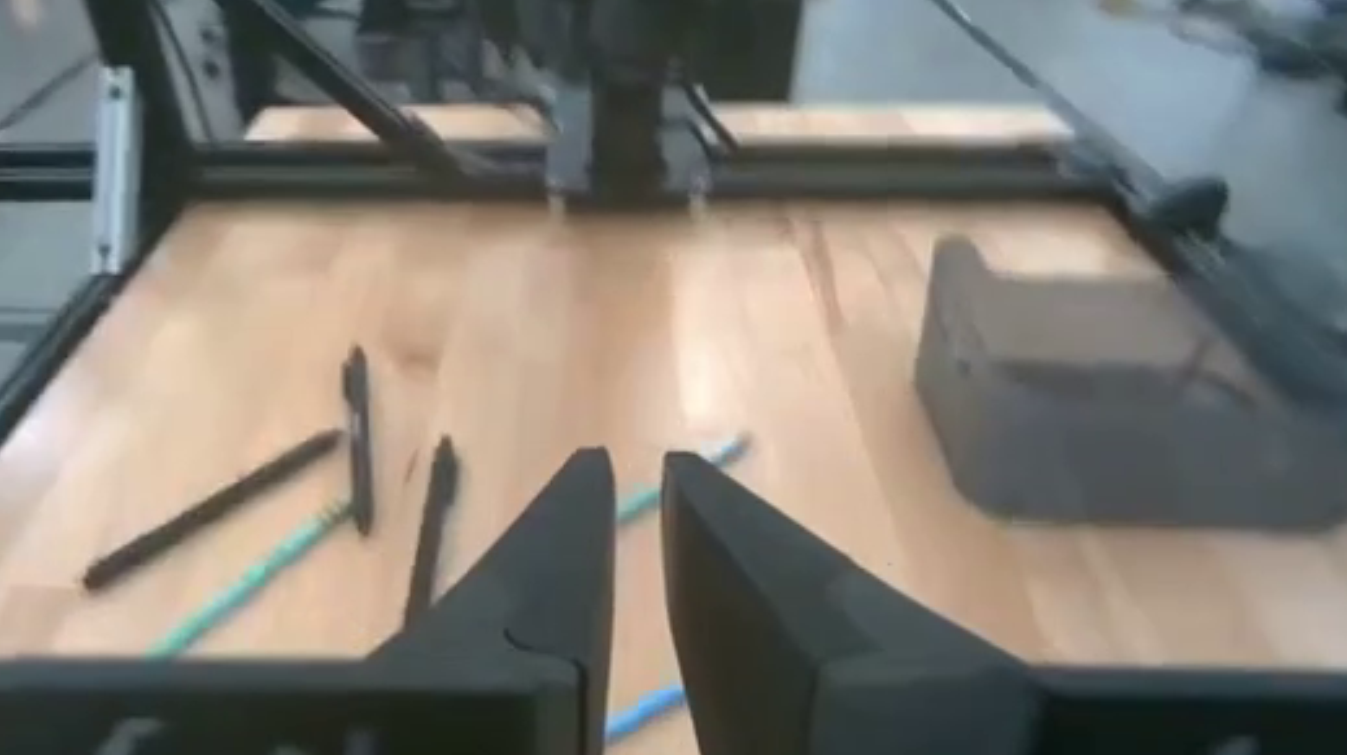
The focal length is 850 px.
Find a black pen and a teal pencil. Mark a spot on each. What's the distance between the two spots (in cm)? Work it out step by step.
Black pen: at (304, 455), depth ≈ 44.3 cm
Teal pencil: at (333, 515), depth ≈ 41.3 cm
Difference across the image ≈ 3.5 cm
Depth difference = 44.3 - 41.3 = 3.0 cm
Total distance = sqrt(difference across the image^2 + depth difference^2) = sqrt(3.5^2 + 3.0^2) = 4.6 cm
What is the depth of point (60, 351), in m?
0.525
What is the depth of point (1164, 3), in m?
3.856
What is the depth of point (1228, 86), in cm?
312.2
